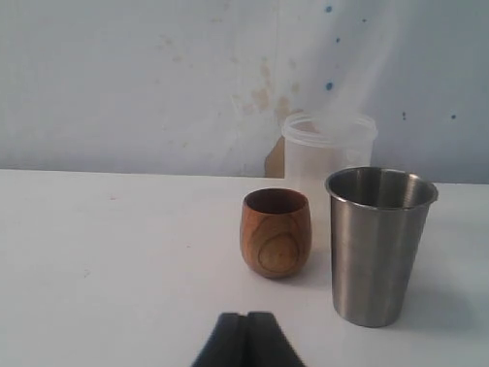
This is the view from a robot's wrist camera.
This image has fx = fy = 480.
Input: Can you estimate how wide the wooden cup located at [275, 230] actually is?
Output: 7.0 centimetres
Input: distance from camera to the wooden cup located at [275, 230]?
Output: 45.9 centimetres
